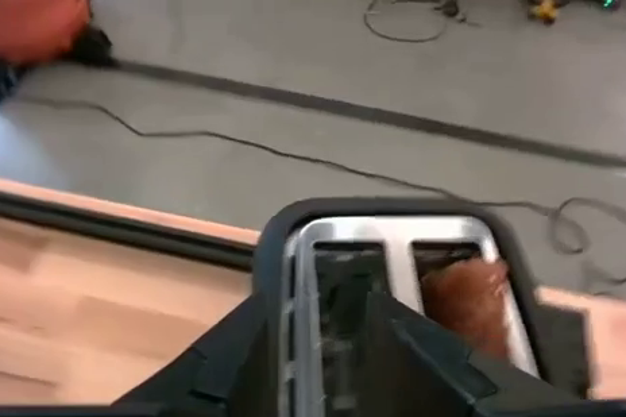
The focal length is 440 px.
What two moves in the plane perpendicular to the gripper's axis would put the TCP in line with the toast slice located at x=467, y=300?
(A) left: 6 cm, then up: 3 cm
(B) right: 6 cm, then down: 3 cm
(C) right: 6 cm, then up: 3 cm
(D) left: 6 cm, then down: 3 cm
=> (B)
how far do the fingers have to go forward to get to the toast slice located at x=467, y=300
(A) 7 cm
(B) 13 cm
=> (A)
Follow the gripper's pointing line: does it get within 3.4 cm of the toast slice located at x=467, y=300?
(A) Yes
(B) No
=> (B)
